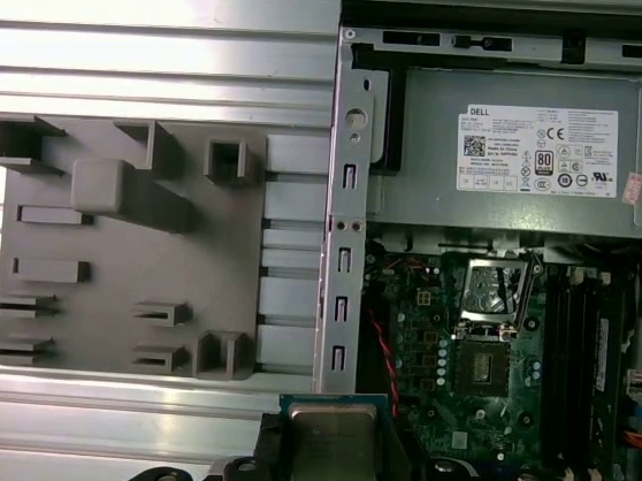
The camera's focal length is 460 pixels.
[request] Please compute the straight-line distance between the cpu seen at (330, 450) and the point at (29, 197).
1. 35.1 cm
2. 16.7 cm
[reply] 1. 35.1 cm
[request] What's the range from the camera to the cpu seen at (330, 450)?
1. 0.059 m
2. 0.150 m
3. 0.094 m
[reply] 2. 0.150 m
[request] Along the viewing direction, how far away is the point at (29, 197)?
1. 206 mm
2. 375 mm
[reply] 2. 375 mm
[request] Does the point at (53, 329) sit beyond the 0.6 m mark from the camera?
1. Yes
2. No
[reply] 2. No
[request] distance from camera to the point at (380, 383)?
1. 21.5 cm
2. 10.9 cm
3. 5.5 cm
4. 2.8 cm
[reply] 1. 21.5 cm
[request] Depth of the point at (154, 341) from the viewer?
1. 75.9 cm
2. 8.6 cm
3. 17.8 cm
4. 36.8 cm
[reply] 4. 36.8 cm
